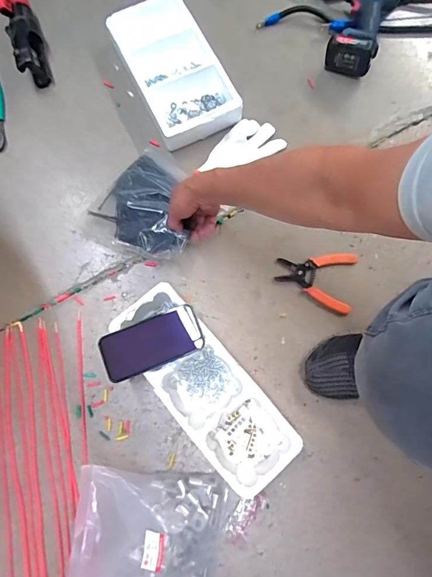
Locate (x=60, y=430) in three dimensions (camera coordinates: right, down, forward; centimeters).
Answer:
(-26.6, 24.2, 67.9)

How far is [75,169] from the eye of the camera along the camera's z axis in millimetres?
781

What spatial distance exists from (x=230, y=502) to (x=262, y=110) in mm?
733

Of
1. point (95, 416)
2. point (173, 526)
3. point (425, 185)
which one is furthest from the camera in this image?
point (95, 416)

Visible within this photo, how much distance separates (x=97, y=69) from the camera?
0.83 m

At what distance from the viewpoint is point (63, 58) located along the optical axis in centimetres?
83.7

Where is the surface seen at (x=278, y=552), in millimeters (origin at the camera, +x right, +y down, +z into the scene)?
(100, 418, 634)

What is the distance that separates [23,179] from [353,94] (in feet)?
2.28

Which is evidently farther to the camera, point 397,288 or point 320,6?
point 320,6

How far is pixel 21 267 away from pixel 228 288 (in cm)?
39.3

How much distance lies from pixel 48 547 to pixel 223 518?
0.925 ft

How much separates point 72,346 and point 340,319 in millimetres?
485

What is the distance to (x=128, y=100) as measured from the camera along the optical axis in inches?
32.51

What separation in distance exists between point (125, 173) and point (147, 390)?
0.42 m

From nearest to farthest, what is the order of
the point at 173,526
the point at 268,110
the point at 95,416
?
the point at 173,526, the point at 95,416, the point at 268,110

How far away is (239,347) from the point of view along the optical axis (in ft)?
2.32

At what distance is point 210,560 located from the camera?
24.52 inches

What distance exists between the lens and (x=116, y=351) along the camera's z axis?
2.005 ft

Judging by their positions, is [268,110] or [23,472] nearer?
[23,472]

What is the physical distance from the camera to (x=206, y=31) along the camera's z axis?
2.658ft

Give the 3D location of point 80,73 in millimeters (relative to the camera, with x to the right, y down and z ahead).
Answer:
(-292, -463, 833)

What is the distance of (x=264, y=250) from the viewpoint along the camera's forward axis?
0.75m
